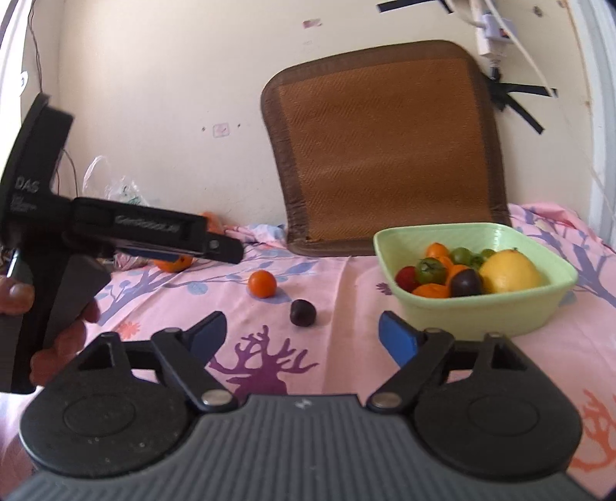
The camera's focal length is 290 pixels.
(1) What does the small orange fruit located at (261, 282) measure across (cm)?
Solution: It measures about 3.2 cm.
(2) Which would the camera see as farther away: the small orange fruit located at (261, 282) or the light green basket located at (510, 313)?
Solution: That's the small orange fruit.
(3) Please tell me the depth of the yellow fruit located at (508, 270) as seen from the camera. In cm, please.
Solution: The depth is 18.2 cm.
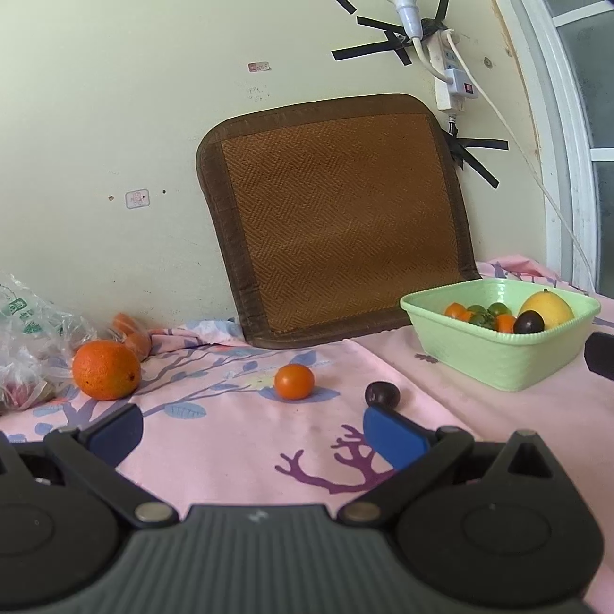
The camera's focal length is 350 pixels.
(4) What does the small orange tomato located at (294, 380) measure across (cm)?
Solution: It measures about 3.3 cm.
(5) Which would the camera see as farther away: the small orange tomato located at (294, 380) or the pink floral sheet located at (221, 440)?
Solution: That's the small orange tomato.
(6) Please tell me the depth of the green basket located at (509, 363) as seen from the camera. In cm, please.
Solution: The depth is 20.9 cm.
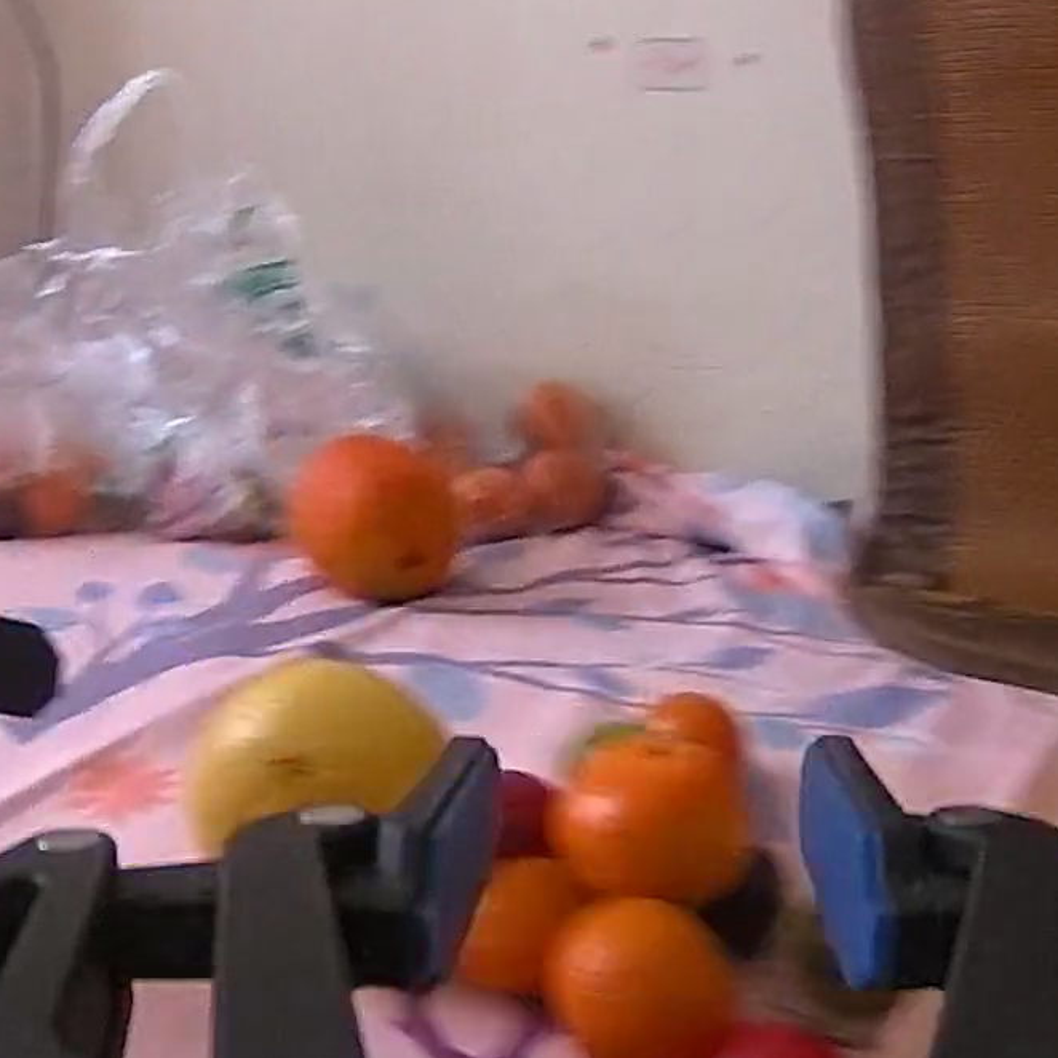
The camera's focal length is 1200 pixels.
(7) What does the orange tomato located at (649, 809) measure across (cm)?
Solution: It measures about 3.8 cm.
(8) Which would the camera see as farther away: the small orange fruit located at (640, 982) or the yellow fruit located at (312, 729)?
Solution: That's the yellow fruit.
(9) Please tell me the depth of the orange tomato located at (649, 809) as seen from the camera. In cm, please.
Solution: The depth is 22.0 cm.
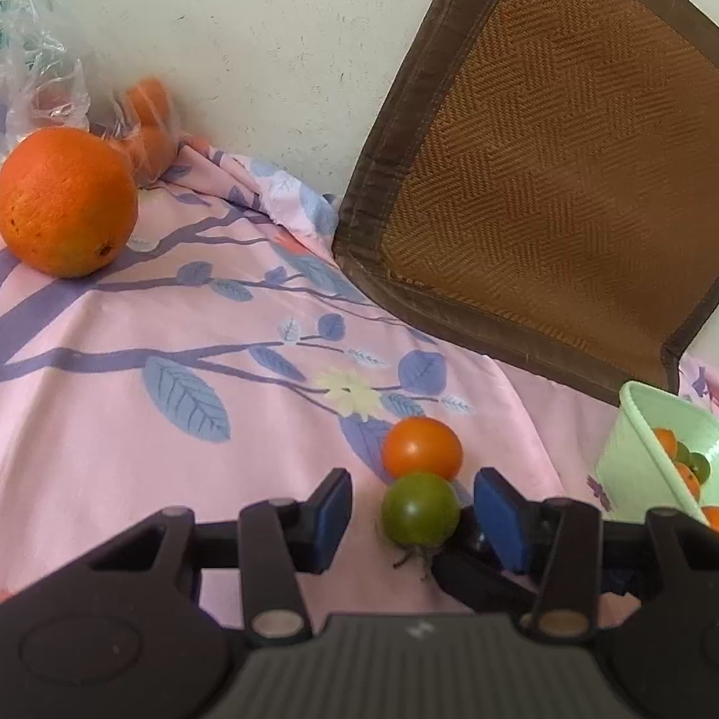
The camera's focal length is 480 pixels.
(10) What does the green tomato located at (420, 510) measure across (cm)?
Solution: It measures about 2.8 cm.
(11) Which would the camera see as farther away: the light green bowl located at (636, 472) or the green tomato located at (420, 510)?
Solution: That's the light green bowl.
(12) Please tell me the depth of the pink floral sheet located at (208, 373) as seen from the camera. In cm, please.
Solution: The depth is 18.1 cm.
